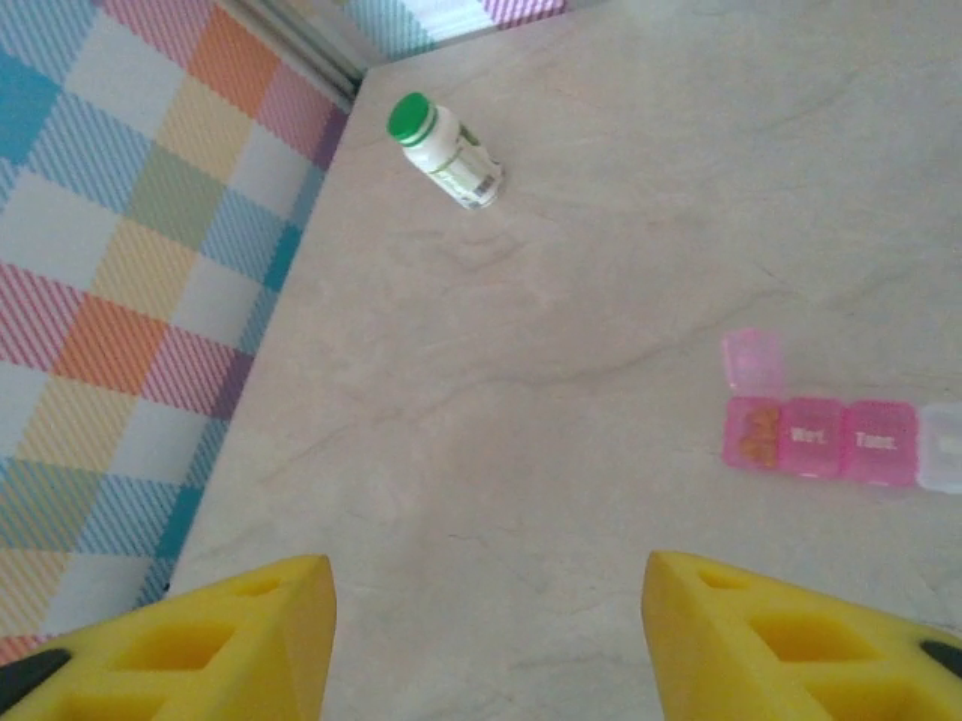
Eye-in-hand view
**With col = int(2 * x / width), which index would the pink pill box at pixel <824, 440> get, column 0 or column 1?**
Column 1.

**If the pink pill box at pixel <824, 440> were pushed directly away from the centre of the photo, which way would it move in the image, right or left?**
Right.

